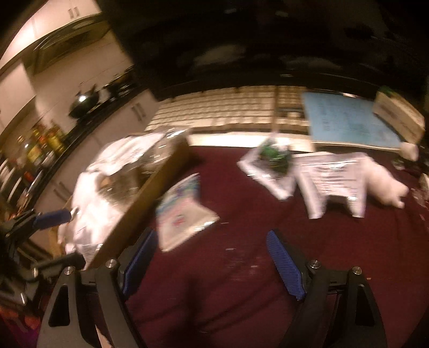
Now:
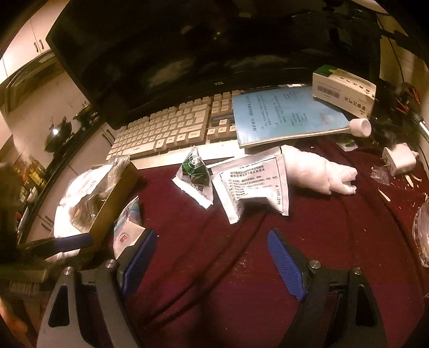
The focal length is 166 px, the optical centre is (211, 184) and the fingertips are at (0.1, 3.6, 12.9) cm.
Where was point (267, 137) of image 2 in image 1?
[338, 141]
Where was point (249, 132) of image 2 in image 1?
[323, 132]
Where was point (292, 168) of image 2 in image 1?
[367, 174]
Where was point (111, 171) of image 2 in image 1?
[162, 141]
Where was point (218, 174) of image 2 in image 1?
[299, 166]
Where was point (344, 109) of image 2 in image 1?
[398, 131]
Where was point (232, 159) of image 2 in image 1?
[313, 154]
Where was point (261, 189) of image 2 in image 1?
[343, 188]
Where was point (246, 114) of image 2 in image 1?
[319, 113]
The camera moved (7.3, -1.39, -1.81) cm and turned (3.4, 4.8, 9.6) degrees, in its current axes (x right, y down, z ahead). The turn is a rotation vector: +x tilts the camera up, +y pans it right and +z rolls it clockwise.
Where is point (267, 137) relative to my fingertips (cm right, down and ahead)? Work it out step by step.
In image 1: (338, 141)
Lens distortion: too large to triangulate
Estimated depth ≈ 20.6 cm
Right of the camera ≈ 7.5 cm
Down from the camera ≈ -6.3 cm
Offset = (right, down, depth) − fingertips = (7.5, -6.3, 20.6) − (0.1, 3.6, 12.9) = (7.4, -9.9, 7.7) cm
Would closing now pinch that exact spot? no
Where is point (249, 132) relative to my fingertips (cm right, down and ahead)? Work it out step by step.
In image 1: (323, 132)
Lens distortion: too large to triangulate
Estimated depth ≈ 21.9 cm
Right of the camera ≈ 5.3 cm
Down from the camera ≈ -7.3 cm
Offset = (right, down, depth) − fingertips = (5.3, -7.3, 21.9) − (0.1, 3.6, 12.9) = (5.2, -10.9, 9.0) cm
Would closing now pinch that exact spot? no
